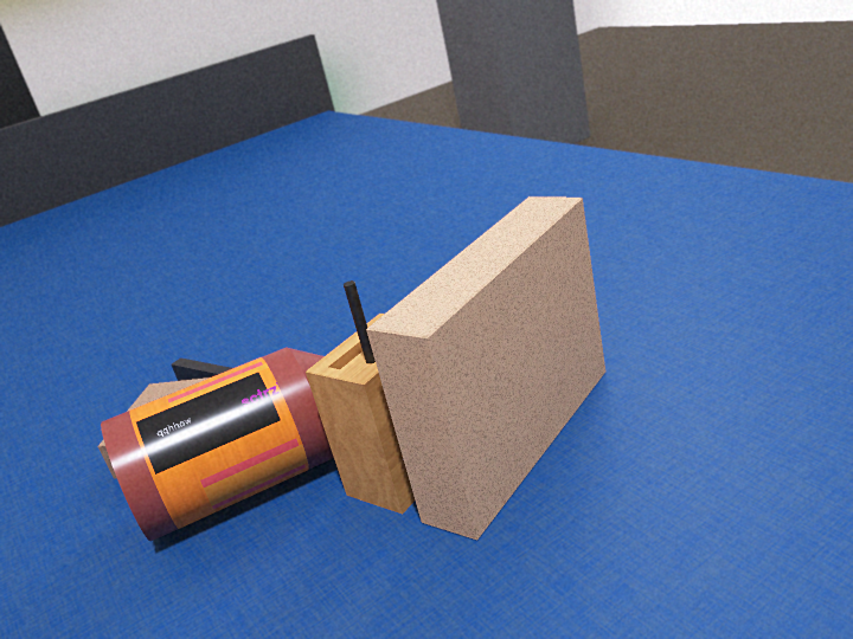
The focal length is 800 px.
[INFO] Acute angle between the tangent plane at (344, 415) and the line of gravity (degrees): 0°
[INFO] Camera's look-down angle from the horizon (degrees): 27°
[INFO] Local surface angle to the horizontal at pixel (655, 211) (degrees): 0°
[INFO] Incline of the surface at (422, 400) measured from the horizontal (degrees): 90°
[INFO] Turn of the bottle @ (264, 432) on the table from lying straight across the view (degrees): 25°
